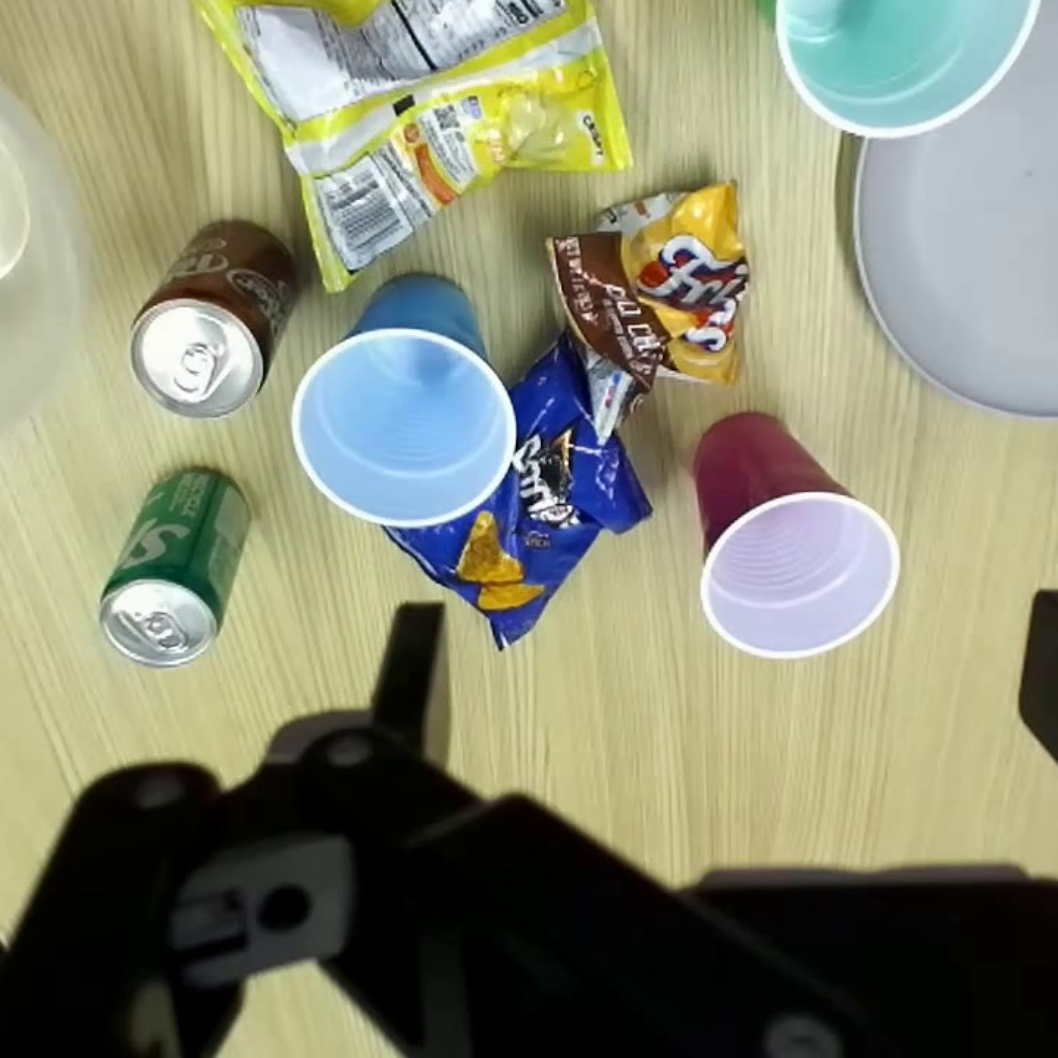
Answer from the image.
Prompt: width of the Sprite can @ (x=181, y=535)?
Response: 2.1 inches.

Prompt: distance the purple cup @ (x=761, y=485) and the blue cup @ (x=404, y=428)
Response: 6.8 inches.

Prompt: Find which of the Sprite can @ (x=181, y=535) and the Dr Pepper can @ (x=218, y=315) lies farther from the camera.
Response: The Sprite can.

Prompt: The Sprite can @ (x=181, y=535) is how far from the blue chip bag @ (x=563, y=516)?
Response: 7.5 inches.

